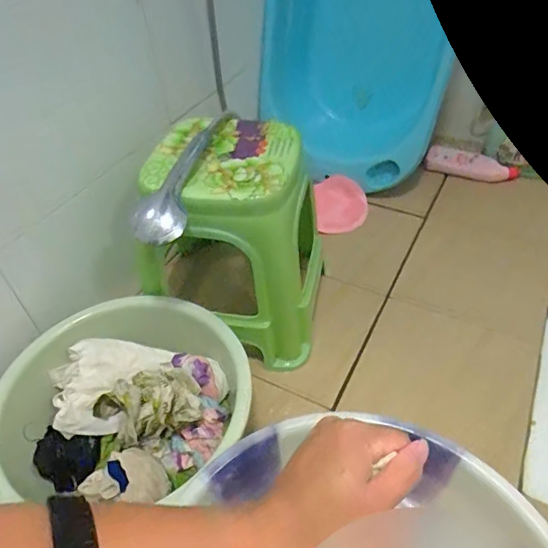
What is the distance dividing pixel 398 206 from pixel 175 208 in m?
0.667

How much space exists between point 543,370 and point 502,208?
436 millimetres

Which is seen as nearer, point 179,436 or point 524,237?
point 179,436

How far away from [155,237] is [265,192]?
0.169 metres

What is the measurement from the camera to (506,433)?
2.449 ft

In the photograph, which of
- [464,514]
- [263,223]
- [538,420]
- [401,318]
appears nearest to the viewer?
[464,514]

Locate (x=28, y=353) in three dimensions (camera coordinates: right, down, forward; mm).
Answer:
(-390, 126, 745)

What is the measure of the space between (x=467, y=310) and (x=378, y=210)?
34.6 centimetres

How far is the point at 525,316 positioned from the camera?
907 mm

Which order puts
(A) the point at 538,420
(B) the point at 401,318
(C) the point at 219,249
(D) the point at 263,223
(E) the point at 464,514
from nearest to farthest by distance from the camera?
(E) the point at 464,514 < (D) the point at 263,223 < (A) the point at 538,420 < (B) the point at 401,318 < (C) the point at 219,249

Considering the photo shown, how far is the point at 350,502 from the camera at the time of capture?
25.8 centimetres

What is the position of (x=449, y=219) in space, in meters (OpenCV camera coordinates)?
(0.418, -0.129, 1.113)

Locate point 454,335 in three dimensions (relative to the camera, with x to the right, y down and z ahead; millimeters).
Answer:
(335, 114, 870)

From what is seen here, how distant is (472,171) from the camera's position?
3.900ft

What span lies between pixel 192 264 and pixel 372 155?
1.651ft

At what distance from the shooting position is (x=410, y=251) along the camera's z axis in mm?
1048

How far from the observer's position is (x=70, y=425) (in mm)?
703

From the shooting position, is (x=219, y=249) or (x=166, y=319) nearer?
(x=166, y=319)

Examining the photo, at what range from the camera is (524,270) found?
0.994 metres

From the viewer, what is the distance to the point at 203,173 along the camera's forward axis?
709mm

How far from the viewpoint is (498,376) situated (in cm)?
80.5

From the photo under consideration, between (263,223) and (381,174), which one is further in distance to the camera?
(381,174)

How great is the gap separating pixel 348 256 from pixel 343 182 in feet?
0.808
